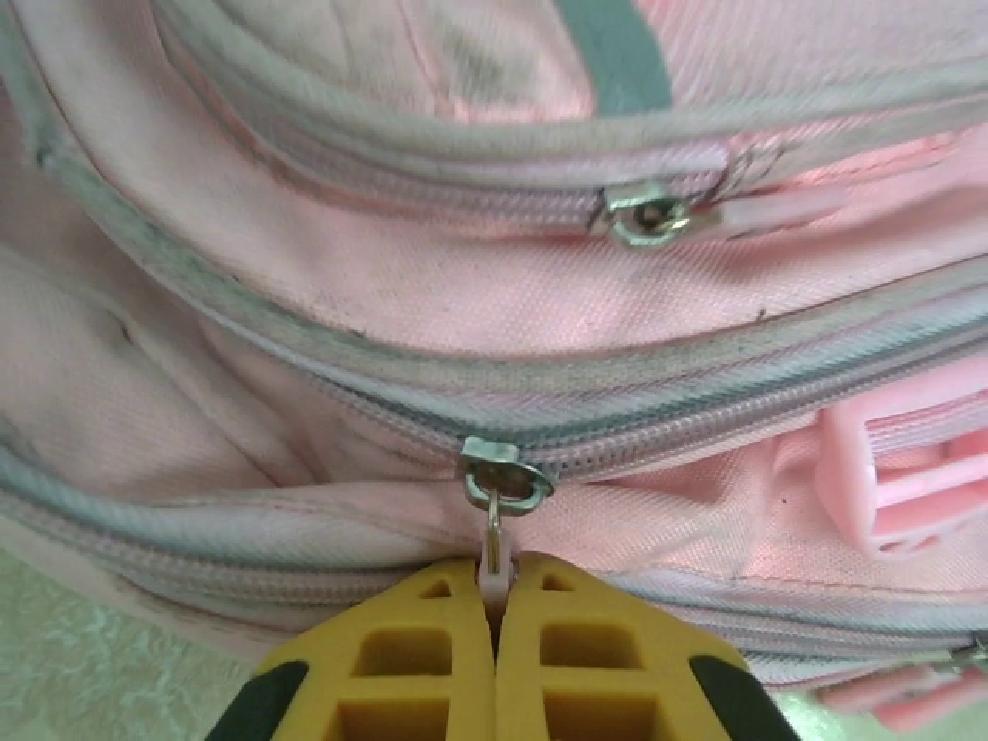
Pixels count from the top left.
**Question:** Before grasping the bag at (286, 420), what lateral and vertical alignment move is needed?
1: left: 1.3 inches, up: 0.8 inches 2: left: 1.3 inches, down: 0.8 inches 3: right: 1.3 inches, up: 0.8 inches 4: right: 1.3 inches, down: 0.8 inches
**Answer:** 1: left: 1.3 inches, up: 0.8 inches

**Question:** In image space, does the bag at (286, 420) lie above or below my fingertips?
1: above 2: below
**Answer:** 1: above

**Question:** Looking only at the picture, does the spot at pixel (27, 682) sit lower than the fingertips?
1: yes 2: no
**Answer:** 1: yes

